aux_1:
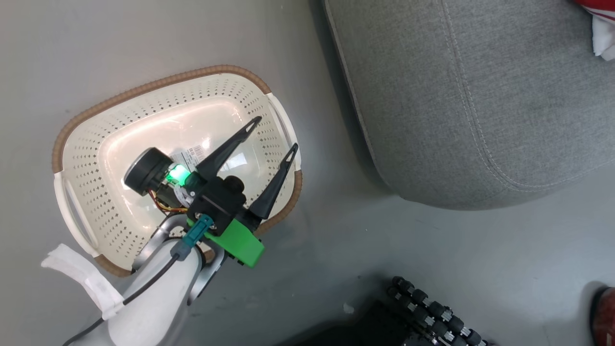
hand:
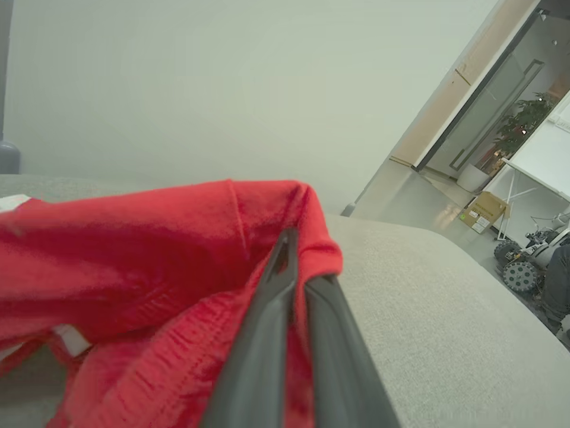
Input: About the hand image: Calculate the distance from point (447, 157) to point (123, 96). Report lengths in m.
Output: 4.29 metres
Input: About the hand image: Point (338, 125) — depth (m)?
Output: 0.79 metres
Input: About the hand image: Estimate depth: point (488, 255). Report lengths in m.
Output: 2.34 metres
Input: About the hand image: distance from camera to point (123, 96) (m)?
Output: 0.52 metres
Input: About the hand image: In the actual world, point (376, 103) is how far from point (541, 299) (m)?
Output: 1.79 metres
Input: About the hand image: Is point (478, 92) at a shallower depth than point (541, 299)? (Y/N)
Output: N
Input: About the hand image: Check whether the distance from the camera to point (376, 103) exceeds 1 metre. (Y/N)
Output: N
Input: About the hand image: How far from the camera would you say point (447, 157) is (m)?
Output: 3.94 metres
